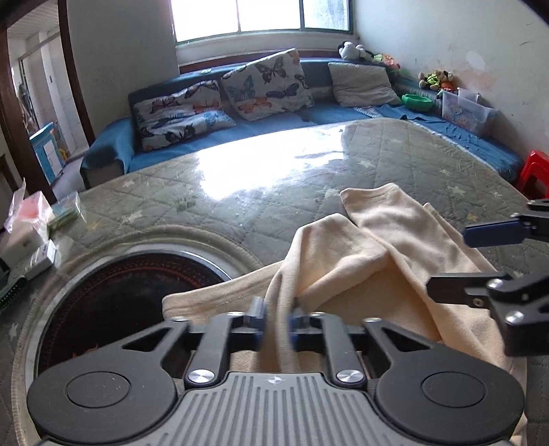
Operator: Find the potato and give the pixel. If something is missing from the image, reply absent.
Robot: absent
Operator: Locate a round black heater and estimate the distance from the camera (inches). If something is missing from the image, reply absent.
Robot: x=123, y=298, 8 in
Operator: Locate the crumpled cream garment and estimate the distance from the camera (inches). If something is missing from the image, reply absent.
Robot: x=371, y=261, 7 in
